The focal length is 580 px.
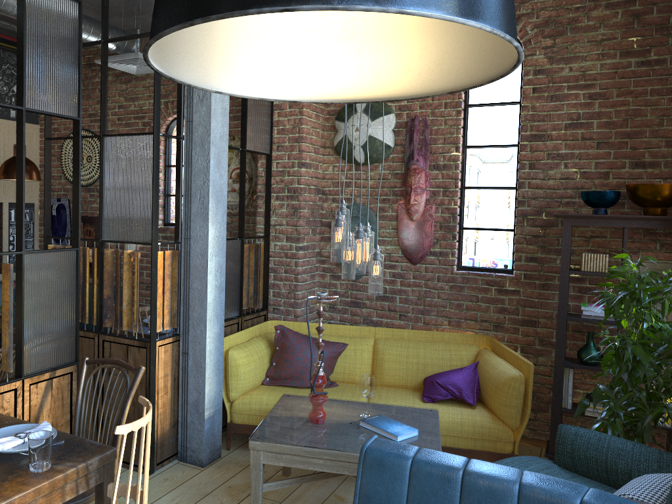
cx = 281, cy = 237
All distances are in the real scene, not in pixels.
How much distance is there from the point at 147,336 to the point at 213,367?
714mm

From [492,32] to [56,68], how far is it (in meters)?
2.62

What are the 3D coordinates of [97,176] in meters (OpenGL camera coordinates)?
(-1.93, 0.63, -6.07)

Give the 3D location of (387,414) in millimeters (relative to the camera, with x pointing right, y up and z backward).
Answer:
(605, -1004, -3275)

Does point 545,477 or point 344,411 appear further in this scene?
point 344,411

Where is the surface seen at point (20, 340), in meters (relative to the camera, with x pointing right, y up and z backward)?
(-1.22, -0.48, -2.71)

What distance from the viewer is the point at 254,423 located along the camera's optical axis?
12.7ft

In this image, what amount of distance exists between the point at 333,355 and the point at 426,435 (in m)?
1.26

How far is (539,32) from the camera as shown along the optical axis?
4.04 meters

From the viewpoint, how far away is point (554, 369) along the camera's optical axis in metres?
3.74

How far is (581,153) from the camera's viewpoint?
12.9 ft

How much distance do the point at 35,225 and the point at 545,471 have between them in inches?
225

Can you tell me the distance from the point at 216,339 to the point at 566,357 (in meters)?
2.35

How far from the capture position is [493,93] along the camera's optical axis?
4314 mm

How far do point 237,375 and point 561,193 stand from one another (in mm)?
2549

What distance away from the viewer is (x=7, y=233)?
6.23 meters

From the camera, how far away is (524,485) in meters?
1.80

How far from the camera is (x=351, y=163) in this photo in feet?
15.6

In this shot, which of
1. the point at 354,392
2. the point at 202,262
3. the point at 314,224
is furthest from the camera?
the point at 314,224

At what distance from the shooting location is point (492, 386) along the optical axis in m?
3.68

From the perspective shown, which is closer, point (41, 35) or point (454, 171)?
point (41, 35)

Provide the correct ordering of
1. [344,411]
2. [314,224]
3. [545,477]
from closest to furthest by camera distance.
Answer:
[545,477] → [344,411] → [314,224]

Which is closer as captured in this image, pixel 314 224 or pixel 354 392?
pixel 354 392
